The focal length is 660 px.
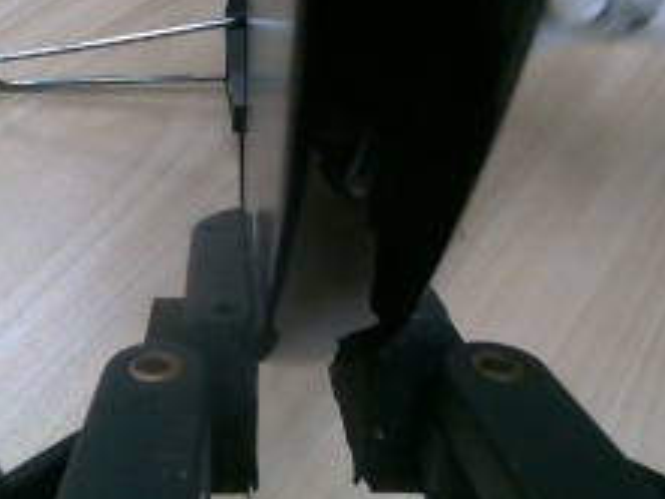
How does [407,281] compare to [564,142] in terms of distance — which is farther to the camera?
[564,142]

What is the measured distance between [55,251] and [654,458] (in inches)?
6.78

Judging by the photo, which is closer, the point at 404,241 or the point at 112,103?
the point at 404,241

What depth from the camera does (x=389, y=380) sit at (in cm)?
8.1

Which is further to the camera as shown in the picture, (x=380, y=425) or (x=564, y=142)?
(x=564, y=142)

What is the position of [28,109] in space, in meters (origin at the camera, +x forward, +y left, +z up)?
(0.173, 0.086, 0.040)

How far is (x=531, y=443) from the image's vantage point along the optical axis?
0.07m

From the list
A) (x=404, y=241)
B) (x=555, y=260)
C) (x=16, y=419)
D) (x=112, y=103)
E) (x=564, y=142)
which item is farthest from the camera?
(x=564, y=142)

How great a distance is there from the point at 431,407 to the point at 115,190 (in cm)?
12.1

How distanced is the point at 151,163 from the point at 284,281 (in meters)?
0.12

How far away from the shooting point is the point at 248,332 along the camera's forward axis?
80 mm

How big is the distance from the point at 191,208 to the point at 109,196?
0.89 inches

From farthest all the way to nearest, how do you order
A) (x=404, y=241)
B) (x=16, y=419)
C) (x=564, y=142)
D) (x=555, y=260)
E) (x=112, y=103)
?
(x=564, y=142) > (x=555, y=260) > (x=112, y=103) > (x=16, y=419) > (x=404, y=241)

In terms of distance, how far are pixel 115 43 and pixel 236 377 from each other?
148 millimetres

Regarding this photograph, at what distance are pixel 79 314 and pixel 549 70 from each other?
0.18 metres

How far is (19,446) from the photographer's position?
14.2 centimetres

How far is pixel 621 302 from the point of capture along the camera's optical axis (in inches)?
8.48

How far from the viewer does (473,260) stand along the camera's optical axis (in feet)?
0.67

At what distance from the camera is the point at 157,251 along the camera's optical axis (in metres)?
0.17

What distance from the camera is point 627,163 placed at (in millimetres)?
240

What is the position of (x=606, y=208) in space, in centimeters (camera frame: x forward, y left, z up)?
(22.9, -8.7, 1.4)

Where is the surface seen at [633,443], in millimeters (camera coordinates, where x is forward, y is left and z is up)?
(197, -81, -53)

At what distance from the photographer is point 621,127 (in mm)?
246
